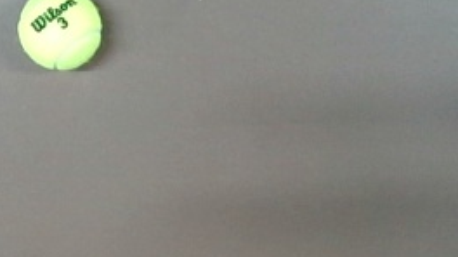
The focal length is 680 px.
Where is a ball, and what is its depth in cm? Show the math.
Pixel: (61, 21)
Opposite edges: (18, 28), (101, 28)
Span in pixels = 101 - 18 = 83 px
Physical span ~ 6.7 cm
Distance from the camera = focal length * physical span / span in pixels = 680 * 6.7 / 83 = 54.9 cm
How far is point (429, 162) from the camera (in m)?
0.61
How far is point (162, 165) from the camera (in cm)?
61.3
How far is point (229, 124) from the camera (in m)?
0.60
